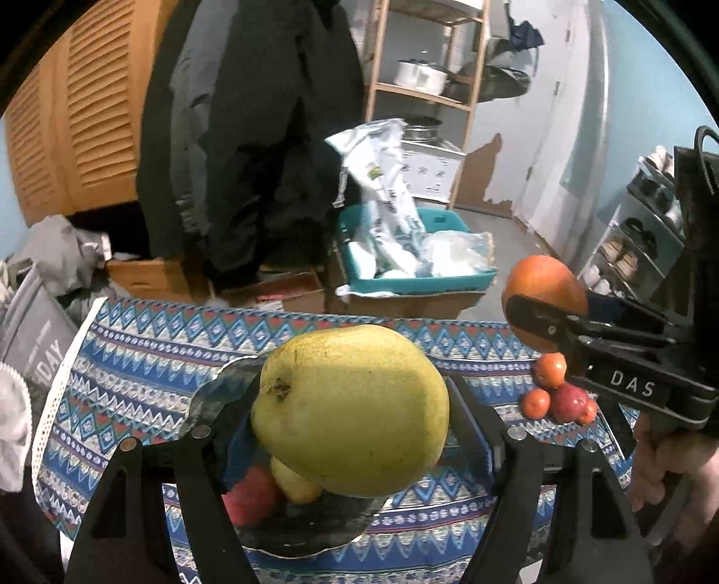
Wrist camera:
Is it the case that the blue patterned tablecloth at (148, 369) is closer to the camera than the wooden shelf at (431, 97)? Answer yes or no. yes
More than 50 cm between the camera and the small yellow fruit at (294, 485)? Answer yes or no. no
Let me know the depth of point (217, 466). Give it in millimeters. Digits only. 62
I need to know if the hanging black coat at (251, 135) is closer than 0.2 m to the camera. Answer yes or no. no
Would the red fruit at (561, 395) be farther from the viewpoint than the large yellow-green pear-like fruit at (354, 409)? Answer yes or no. yes
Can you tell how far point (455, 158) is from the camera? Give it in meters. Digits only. 0.654
